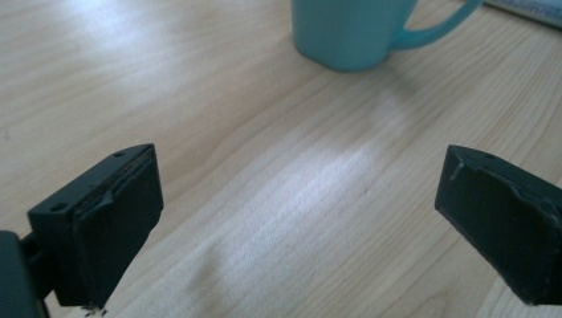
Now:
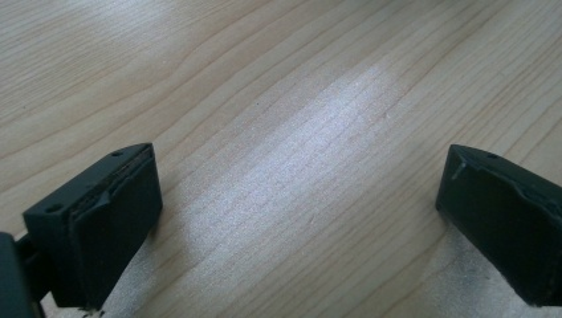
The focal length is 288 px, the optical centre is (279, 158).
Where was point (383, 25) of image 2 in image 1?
[363, 119]
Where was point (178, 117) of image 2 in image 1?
[212, 194]
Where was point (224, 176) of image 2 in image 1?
[248, 241]
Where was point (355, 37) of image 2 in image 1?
[343, 129]
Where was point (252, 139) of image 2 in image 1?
[268, 211]
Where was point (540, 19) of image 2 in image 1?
[478, 113]
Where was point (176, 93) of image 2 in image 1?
[210, 175]
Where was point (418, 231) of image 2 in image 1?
[393, 281]
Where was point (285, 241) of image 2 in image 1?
[295, 291]
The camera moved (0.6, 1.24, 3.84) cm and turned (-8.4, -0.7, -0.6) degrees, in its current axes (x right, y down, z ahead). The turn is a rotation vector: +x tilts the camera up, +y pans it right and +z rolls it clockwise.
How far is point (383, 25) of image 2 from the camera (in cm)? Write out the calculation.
Match in image 1: (363, 119)
Lens distortion: small
Corrected for the turn = (363, 119) rotated by (8.4, 0.7, 0.6) degrees = (370, 76)
Shift in y = 76 − 25 = 51 px
Pixels from centre = 76 − 158 = -82 px
Depth = (focal length × move down − pixels from centre × move ahead) / shift = (288 × 1.24 − (-82) × 3.84) / 51 = (357.12 − (-314.88)) / 51 = 672 / 51 = 13.2 cm
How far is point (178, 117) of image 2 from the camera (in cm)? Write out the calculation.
Match in image 1: (212, 194)
Lens distortion: small
Corrected for the turn = (212, 194) rotated by (8.4, 0.7, 0.6) degrees = (216, 151)
Shift in x = 216 − 178 = 38 px
Pixels from centre = 216 − 279 = -63 px
Depth = (focal length × move right − pixels from centre × move ahead) / shift = (288 × 0.6 − (-63) × 3.84) / 38 = (172.8 − (-241.92)) / 38 = 414.72 / 38 = 10.9 cm
